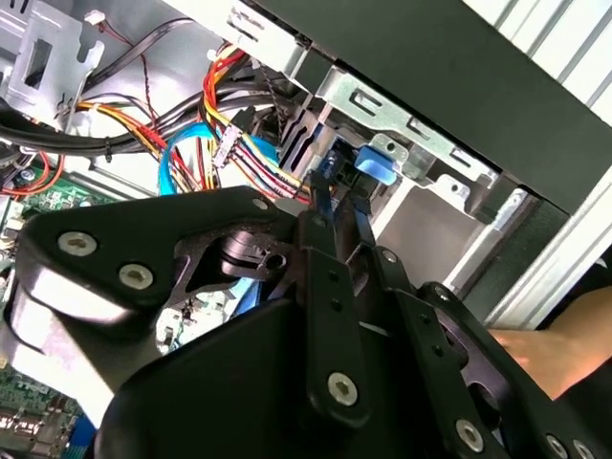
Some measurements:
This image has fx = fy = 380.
depth diff pixel (114,87) - pixel (545,232): 4.0 in
foreground pick, pixel (141,21) vs pixel (424,159): pixel (424,159)
nearest to cam (pixel (454,217)|pixel (187,275)): pixel (187,275)
pixel (289,89) depth: 9.3 in
